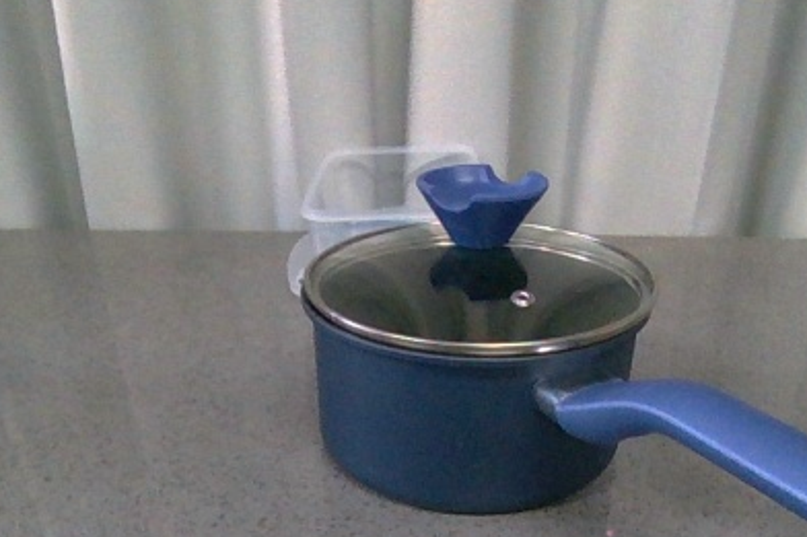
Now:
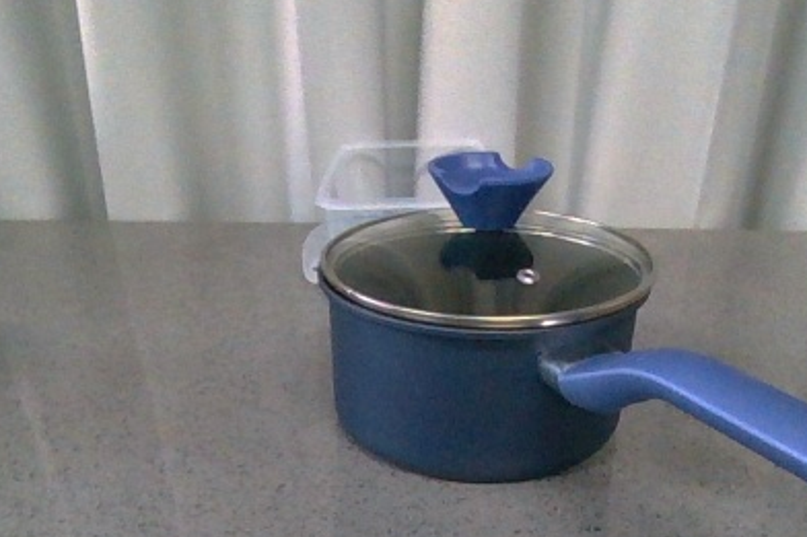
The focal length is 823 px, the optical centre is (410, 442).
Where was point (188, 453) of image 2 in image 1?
[166, 483]
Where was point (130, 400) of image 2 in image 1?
[106, 424]
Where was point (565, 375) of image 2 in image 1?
[562, 405]
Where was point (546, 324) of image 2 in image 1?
[542, 350]
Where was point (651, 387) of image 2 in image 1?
[654, 422]
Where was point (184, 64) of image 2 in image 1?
[165, 68]
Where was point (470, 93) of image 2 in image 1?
[461, 98]
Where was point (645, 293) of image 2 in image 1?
[645, 316]
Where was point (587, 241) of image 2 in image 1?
[584, 256]
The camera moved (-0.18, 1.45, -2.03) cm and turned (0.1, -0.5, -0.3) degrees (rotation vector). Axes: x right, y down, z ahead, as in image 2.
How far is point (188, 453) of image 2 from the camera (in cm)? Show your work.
Match in image 1: (166, 483)
Lens distortion: small
Without the rotation = (166, 483) rotated by (-0.1, 0.5, 0.3) degrees = (174, 483)
Parallax in y = 483 - 453 = 30 px
Pixels from centre = 483 - 442 = 41 px
Depth = (focal length * move down - pixels from centre * move ahead) / parallax = (823 * 1.45 - 41 * (-2.03)) / 30 = (1193.35 - (-83.23)) / 30 = 1276.58 / 30 = 42.6 cm
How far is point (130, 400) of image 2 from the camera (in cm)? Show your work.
Match in image 1: (106, 424)
Lens distortion: small
Without the rotation = (106, 424) rotated by (-0.1, 0.5, 0.3) degrees = (114, 424)
Parallax in y = 424 - 400 = 24 px
Pixels from centre = 424 - 442 = -18 px
Depth = (focal length * move down - pixels from centre * move ahead) / parallax = (823 * 1.45 - (-18) * (-2.03)) / 24 = (1193.35 - 36.54) / 24 = 1156.81 / 24 = 48.2 cm
